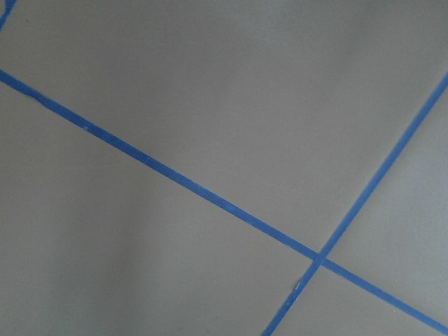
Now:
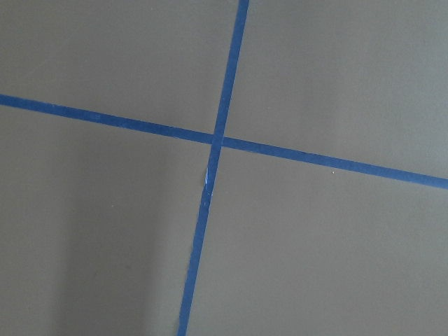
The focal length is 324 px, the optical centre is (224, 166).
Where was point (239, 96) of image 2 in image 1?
[351, 231]
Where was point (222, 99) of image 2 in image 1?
[338, 228]
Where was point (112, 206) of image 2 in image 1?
[214, 282]
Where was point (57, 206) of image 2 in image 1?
[170, 268]
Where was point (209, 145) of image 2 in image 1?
[311, 261]
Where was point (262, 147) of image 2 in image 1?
[351, 275]
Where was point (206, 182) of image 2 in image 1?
[296, 288]
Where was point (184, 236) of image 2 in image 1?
[261, 323]
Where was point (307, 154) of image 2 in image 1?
[382, 292]
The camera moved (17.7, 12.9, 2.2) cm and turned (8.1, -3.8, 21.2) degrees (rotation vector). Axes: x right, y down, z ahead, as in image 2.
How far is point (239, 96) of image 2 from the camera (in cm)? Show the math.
Match in image 1: (351, 231)
Lens distortion: small
With the camera's turn undone = (351, 231) rotated by (-8.1, 3.8, -21.2) degrees = (405, 224)
Disparity in x = 405 - 239 = 166 px
Pixels from centre = 405 - 224 = 181 px
Depth = (focal length × move right - pixels from centre × move ahead) / disparity = (324 × 17.7 - 181 × 2.2) / 166 = (5734.8 - 398.2) / 166 = 5336.6 / 166 = 32.1 cm
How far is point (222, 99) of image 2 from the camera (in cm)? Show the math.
Match in image 1: (338, 228)
Lens distortion: small
With the camera's turn undone = (338, 228) rotated by (-8.1, 3.8, -21.2) degrees = (390, 226)
Disparity in x = 390 - 222 = 168 px
Pixels from centre = 390 - 224 = 166 px
Depth = (focal length × move right - pixels from centre × move ahead) / disparity = (324 × 17.7 - 166 × 2.2) / 168 = (5734.8 - 365.2) / 168 = 5369.6 / 168 = 32.0 cm
